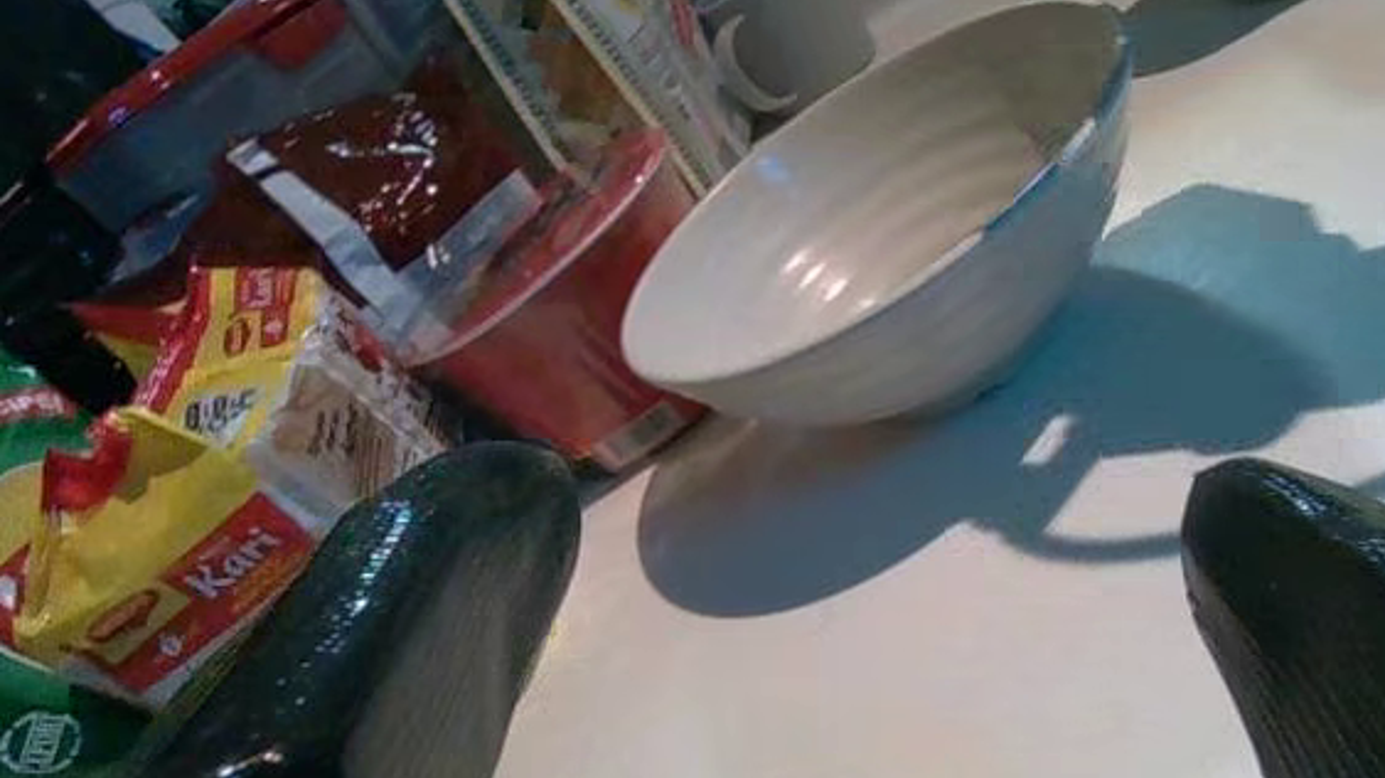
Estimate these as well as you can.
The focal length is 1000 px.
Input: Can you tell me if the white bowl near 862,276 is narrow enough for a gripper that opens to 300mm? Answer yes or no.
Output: yes
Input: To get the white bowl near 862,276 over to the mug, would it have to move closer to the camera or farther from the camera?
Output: farther
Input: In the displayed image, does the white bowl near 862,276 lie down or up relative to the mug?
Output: down
